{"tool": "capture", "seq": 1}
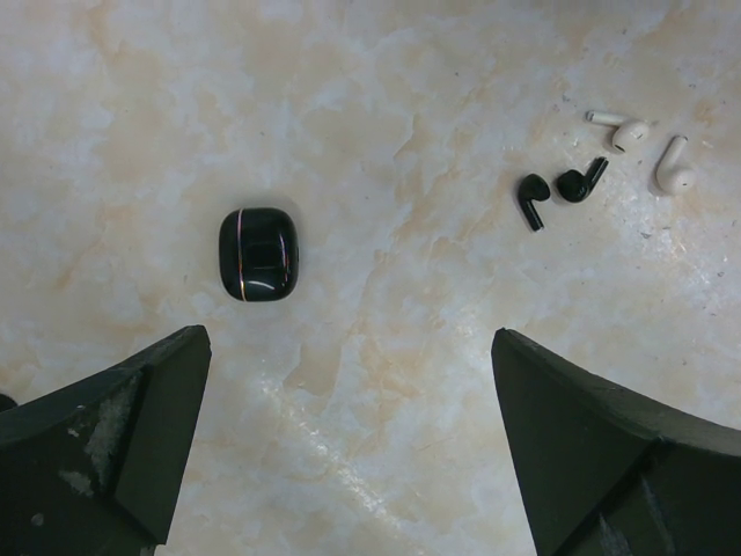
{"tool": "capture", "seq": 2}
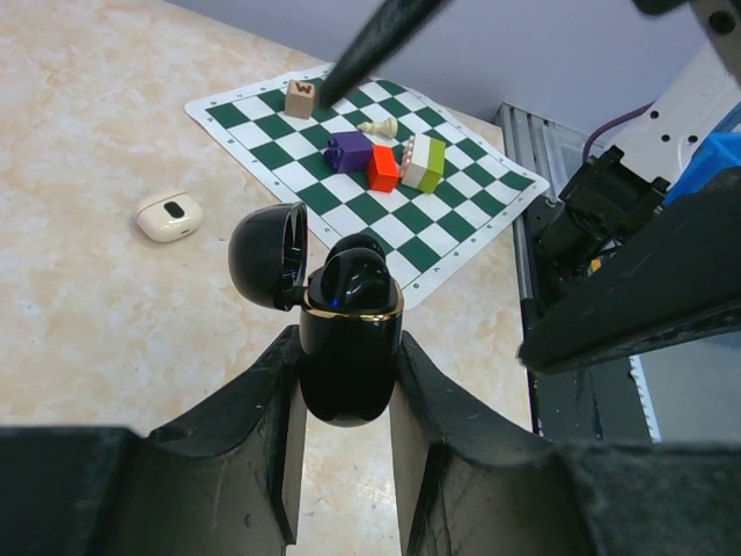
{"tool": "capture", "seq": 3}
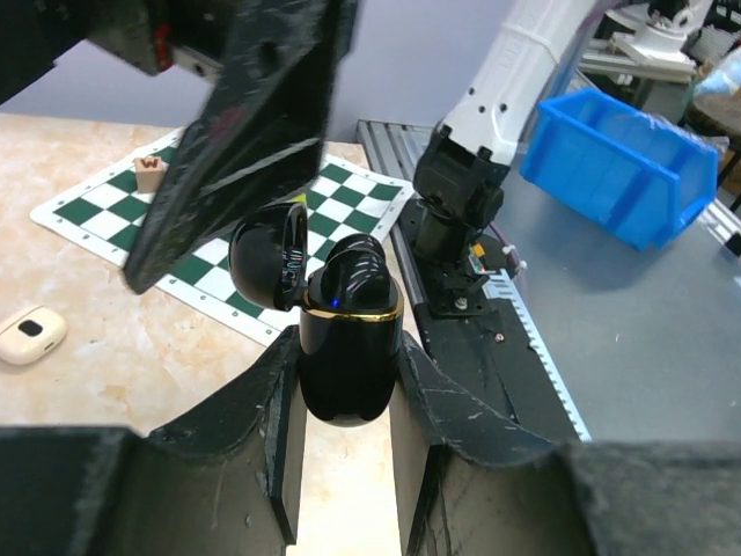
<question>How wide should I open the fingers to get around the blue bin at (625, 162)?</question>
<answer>25.2 cm</answer>
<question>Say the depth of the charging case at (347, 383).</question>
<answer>10.5 cm</answer>
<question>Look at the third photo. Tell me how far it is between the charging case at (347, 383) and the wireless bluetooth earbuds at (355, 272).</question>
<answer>2.3 cm</answer>
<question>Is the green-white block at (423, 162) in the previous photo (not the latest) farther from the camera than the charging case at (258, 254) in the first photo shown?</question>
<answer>Yes</answer>
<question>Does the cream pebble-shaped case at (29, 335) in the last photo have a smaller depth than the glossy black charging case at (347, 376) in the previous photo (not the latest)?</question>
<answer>No</answer>
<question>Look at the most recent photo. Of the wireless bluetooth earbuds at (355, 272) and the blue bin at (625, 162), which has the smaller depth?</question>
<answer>The wireless bluetooth earbuds</answer>
